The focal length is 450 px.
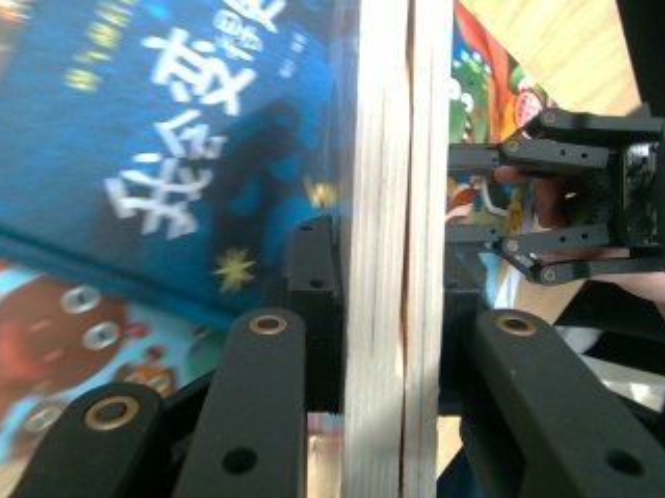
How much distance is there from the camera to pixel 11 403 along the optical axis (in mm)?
152

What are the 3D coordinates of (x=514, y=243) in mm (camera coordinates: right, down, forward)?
(88, -2, 221)

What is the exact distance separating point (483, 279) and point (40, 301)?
0.763ft

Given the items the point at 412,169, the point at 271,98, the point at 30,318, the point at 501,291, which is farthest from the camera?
the point at 501,291

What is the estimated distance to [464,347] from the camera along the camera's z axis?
83 mm

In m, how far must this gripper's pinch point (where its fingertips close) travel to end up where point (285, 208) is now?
0.096

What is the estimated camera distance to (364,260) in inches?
2.82

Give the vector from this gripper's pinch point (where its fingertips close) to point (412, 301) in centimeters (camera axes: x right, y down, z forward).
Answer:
(0.7, 0.7, -3.9)

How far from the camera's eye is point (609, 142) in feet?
0.741

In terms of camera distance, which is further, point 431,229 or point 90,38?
point 90,38

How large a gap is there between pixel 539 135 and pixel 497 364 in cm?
19.3

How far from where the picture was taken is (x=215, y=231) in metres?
0.183

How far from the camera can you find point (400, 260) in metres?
0.072

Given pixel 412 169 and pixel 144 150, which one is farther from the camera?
pixel 144 150

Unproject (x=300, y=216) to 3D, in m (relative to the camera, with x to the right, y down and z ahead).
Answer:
(-0.015, -0.015, 0.206)

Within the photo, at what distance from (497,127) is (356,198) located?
9.75 inches

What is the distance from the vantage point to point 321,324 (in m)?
0.083

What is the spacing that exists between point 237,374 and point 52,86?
0.459ft

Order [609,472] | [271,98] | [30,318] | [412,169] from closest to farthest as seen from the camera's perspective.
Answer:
1. [609,472]
2. [412,169]
3. [30,318]
4. [271,98]

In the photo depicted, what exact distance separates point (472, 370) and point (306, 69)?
0.545 ft

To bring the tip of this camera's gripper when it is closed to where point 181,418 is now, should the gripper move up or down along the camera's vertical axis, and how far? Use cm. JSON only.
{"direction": "down", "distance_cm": 2.5}

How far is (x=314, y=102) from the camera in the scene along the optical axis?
20.9 centimetres

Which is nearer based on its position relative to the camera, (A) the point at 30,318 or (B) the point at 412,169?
(B) the point at 412,169

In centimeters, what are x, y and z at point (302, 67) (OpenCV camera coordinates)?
(-1.4, -8.3, 20.4)

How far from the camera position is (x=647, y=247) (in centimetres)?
22.1

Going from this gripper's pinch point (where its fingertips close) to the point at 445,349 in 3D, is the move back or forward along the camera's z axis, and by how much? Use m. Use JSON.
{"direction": "back", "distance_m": 0.029}

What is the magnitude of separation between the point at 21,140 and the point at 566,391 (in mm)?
168
